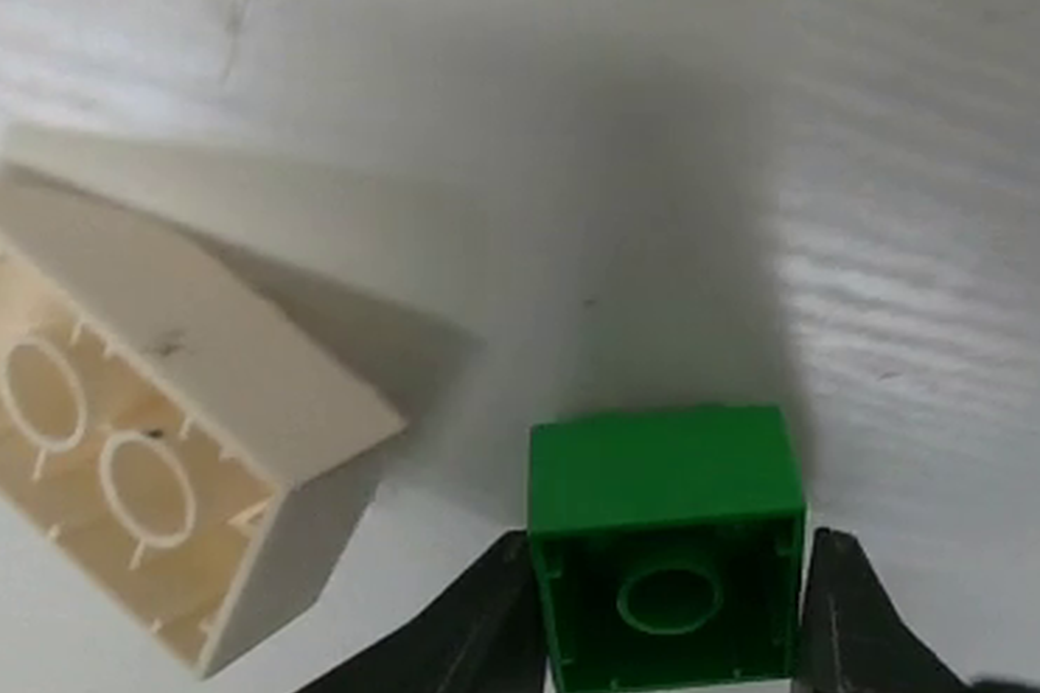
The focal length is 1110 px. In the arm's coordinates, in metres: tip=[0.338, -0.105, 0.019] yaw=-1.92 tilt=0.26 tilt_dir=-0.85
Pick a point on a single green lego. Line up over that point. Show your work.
Single green lego: pixel (668, 548)
Where the gripper would land: (622, 568)
Offset right in the picture ≈ 0.005 m
Offset up in the picture ≈ 0.013 m
Picture right, in the arm's axes = (cos(yaw), sin(yaw)) = (cos(-1.92), sin(-1.92)) = (-0.342, -0.940)
Picture up, in the arm's axes = (-sin(yaw), cos(yaw)) = (0.940, -0.342)
Move = offset right × picture right + offset up × picture up = 0.005 × (-0.342, -0.940) + 0.013 × (0.940, -0.342) = (0.011, -0.009) m
New position = tip + move = (0.338, -0.105) + (0.011, -0.009) = (0.349, -0.114) m
Length of the move = √(0.011² + (-0.009)²) = 0.014 m
Already lined up (within 0.02 m)? 0.014 < 0.02, so yes
